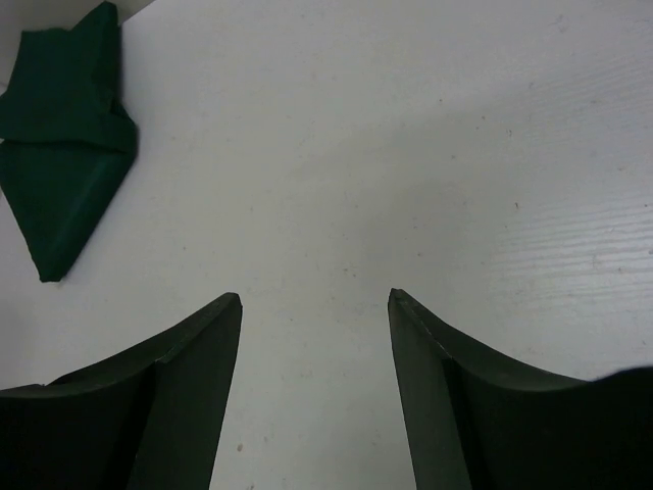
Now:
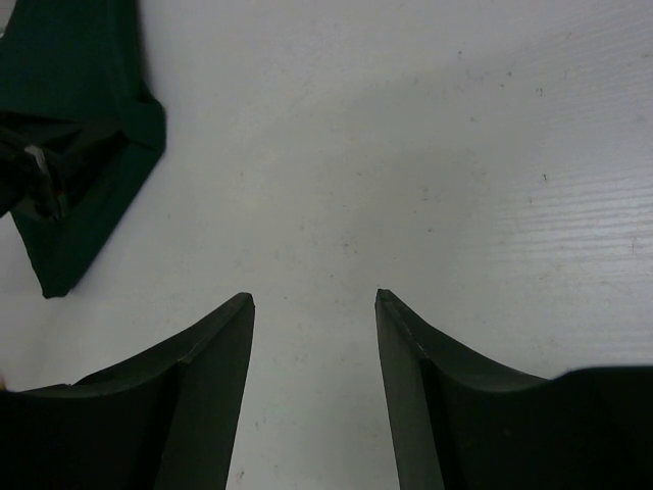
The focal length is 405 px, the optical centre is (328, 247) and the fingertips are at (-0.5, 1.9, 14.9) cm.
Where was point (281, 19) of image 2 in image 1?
[284, 73]
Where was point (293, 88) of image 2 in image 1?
[295, 132]
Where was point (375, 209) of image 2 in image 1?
[371, 237]
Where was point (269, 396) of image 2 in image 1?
[277, 411]
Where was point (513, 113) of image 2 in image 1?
[488, 151]
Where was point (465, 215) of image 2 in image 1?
[450, 240]
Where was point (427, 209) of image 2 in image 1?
[416, 236]
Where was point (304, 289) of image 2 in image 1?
[308, 310]
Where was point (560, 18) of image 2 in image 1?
[523, 71]
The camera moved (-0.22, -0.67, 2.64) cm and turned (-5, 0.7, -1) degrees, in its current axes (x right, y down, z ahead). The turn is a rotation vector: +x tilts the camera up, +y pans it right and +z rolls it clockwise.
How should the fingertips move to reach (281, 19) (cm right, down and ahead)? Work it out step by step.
Same point in image 1: (284, 73)
Lens distortion: small
Corrected for the turn = (284, 73) rotated by (5, -0.7, 1) degrees = (280, 28)
Disparity in y = 28 − 19 = 9 px, too small to triangulate
Estimated depth ≈ 29.1 cm
Right of the camera ≈ -3.5 cm
Down from the camera ≈ -16.6 cm
Offset = (right, down, depth) − fingertips = (-3.5, -16.6, 29.1) − (-0.5, 1.9, 14.9) = (-3.0, -18.5, 14.2) cm
Between the fingers? no
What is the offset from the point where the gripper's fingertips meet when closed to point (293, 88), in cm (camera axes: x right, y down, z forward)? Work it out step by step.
Same point in image 1: (295, 132)
Lens distortion: small
Corrected for the turn = (295, 132) rotated by (5, -0.7, 1) degrees = (291, 92)
Disparity in y = 92 − 88 = 4 px, too small to triangulate
Estimated depth ≈ 27.4 cm
Right of the camera = (x − centre x) × depth ÷ focal length = (293 − 328) × 27.4 ÷ 405 = -2.4 cm
Down from the camera = (y − centre y) × depth ÷ focal length = (88 − 247) × 27.4 ÷ 405 = -10.8 cm
Offset = (right, down, depth) − fingertips = (-2.4, -10.8, 27.4) − (-0.5, 1.9, 14.9) = (-1.9, -12.7, 12.5) cm
Between the fingers? no
